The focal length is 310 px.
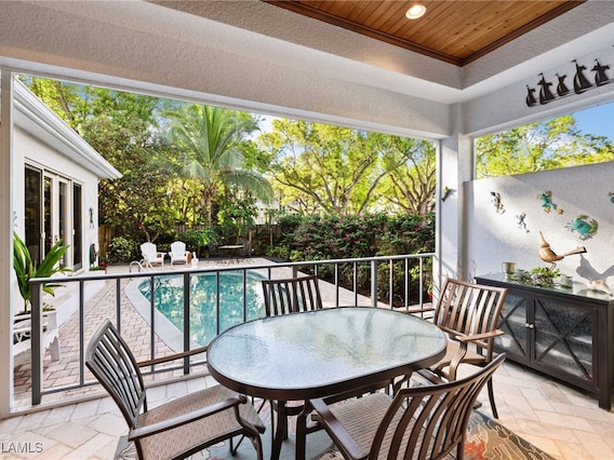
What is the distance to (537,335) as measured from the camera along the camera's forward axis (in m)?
2.67

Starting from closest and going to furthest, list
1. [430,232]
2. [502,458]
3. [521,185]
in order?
[502,458] → [521,185] → [430,232]

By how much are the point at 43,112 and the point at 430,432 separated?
507 cm

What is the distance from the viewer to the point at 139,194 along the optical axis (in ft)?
37.2

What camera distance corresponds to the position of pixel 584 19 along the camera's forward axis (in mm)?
2376

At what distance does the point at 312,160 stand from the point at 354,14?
6.89 m

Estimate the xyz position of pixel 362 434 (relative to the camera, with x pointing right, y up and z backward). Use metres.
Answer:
(0.26, -0.95, -1.45)

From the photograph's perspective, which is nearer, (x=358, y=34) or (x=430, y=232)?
(x=358, y=34)

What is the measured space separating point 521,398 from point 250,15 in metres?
3.58

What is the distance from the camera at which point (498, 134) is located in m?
3.58

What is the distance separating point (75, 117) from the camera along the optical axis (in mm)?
10624

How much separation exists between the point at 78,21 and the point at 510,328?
4296 millimetres

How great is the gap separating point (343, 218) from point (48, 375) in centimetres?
642

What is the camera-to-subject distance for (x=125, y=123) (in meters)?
11.1

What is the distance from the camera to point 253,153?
11.0 m

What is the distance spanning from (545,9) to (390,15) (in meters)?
1.21

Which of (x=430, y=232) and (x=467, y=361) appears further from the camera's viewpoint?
(x=430, y=232)

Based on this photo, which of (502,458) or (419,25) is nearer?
(502,458)

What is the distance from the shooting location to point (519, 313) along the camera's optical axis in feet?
9.21

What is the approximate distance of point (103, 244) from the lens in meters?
10.6

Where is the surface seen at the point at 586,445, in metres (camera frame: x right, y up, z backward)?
(1.73, -1.33, -1.90)

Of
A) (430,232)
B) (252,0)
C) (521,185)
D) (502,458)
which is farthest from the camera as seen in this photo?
(430,232)

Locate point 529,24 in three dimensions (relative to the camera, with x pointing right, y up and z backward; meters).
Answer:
(1.90, 1.76, -2.64)
